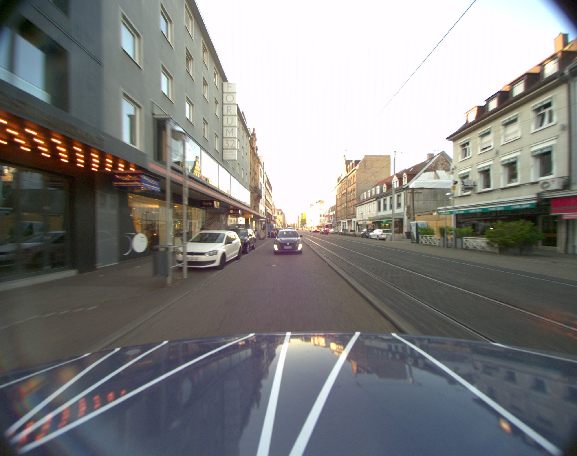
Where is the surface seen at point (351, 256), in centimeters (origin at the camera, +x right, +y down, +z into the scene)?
(345, 154, 1105)

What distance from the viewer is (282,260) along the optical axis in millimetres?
10392

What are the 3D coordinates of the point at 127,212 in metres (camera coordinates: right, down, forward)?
(-6.51, -0.64, 8.33)

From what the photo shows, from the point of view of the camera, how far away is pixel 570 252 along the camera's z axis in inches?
461

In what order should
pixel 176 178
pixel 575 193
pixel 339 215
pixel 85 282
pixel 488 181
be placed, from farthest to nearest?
pixel 339 215 > pixel 488 181 > pixel 575 193 > pixel 176 178 > pixel 85 282

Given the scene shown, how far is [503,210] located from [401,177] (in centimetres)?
1992

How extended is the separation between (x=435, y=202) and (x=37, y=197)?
35.8m

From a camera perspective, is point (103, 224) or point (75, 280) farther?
point (103, 224)

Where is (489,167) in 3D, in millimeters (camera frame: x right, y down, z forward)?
(16383, -4892, 16625)

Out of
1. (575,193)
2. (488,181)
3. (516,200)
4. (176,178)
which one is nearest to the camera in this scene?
(176,178)

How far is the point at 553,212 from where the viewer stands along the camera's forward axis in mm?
11477

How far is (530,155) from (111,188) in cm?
2379

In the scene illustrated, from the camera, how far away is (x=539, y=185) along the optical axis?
42.2ft

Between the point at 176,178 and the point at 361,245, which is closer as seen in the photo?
the point at 176,178

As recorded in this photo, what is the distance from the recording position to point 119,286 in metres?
5.74

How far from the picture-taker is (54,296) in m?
4.91

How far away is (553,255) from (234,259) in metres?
17.9

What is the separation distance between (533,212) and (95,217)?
78.5 ft

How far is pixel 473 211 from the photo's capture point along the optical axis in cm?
1634

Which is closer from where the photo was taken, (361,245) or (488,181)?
(361,245)

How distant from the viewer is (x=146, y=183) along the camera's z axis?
7439 millimetres

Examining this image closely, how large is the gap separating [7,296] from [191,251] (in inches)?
160

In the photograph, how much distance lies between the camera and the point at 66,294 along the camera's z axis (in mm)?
5041
